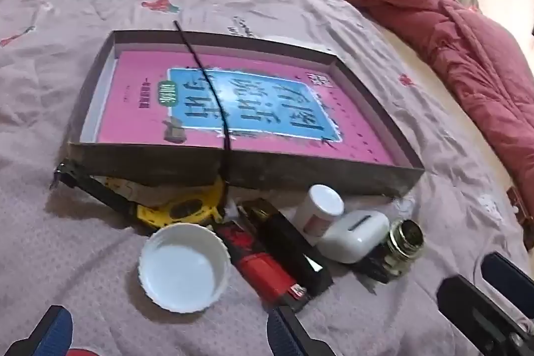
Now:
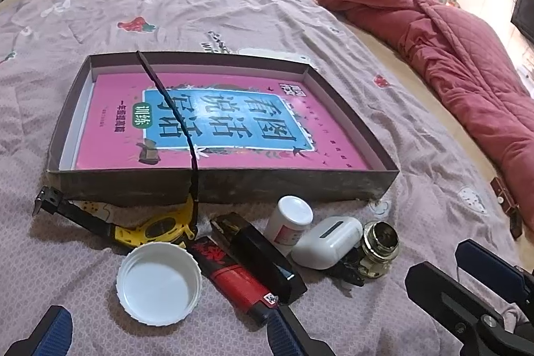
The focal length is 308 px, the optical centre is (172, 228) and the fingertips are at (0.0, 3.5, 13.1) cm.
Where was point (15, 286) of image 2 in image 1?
[28, 264]
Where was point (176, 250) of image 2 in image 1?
[203, 233]
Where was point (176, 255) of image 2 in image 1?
[203, 238]
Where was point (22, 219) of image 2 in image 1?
[38, 193]
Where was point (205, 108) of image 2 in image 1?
[233, 90]
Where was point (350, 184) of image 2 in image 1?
[377, 179]
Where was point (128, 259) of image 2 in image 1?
[152, 240]
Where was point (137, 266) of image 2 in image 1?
[162, 248]
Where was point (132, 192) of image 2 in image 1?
[157, 170]
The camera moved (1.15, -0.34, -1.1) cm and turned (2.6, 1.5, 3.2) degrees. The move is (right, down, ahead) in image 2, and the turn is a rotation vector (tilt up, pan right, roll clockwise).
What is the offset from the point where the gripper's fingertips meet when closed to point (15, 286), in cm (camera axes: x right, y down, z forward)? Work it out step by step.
Same point in image 1: (28, 264)
Lens distortion: too large to triangulate
Depth by eye ≈ 17.9 cm
Right of the camera ≈ -10.2 cm
Down from the camera ≈ 3.7 cm
From the fingertips = (right, down, depth) − fingertips = (-10.2, 3.7, 17.9) − (0.0, 3.5, 13.1) = (-10.2, 0.2, 4.8) cm
Would the fingertips close on that exact spot? no
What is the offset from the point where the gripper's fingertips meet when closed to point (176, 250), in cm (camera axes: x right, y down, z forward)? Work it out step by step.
Same point in image 1: (203, 233)
Lens distortion: small
With the camera's turn undone = (203, 233) rotated by (-2.6, -1.5, -3.2) degrees = (196, 245)
Parallax in x = 196 − 176 = 20 px
Pixels from centre = 196 − 172 = 24 px
Depth = (focal length × move right − pixels from centre × move ahead) ÷ parallax = (308 × 1.15 − 24 × (-1.1)) ÷ 20 = (354.2 − (-26.4)) ÷ 20 = 380.6 ÷ 20 = 19.0 cm
Right of the camera = (x − centre x) × depth ÷ focal length = (176 − 172) × 19.0 ÷ 308 = 0.2 cm
Down from the camera = (y − centre y) × depth ÷ focal length = (250 − 228) × 19.0 ÷ 308 = 1.4 cm
From the fingertips = (right, down, depth) − fingertips = (0.2, 1.4, 19.0) − (0.0, 3.5, 13.1) = (0.2, -2.1, 5.9) cm
Would the fingertips close on that exact spot? no
